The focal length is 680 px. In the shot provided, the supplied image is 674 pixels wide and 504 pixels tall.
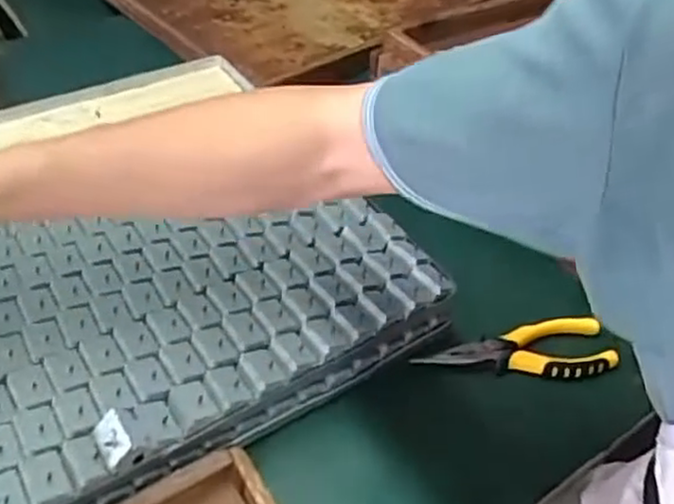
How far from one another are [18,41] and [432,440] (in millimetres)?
729

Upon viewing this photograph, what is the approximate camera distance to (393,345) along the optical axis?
1.747 ft

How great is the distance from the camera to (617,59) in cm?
22.7

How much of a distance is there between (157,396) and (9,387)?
0.093m

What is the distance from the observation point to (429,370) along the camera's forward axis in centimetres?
54.3

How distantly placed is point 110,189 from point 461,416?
0.301 m

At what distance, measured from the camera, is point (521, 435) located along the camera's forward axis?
20.27 inches

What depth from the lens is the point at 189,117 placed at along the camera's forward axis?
15.42 inches

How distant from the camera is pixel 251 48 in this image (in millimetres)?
857

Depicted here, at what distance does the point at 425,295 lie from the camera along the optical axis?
0.526 metres

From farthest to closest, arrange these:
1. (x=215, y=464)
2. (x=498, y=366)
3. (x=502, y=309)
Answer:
(x=502, y=309)
(x=498, y=366)
(x=215, y=464)

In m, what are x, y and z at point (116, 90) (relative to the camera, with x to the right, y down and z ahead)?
(-0.228, -0.168, 0.688)

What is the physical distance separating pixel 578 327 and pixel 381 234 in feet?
0.584

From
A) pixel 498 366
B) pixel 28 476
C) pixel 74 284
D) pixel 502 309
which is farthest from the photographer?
pixel 502 309

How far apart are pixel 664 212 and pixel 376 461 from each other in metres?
0.309

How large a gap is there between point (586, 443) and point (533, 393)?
1.97 inches

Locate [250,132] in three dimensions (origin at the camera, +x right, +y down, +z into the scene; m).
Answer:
(-0.051, -0.070, 0.393)

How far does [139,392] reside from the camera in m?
0.449

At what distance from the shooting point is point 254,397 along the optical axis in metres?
0.459

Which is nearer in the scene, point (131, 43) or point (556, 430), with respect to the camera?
point (556, 430)

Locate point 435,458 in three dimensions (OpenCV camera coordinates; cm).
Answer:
(6.9, 14.3, 50.2)

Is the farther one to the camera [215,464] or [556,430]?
[556,430]

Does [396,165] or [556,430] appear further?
[556,430]
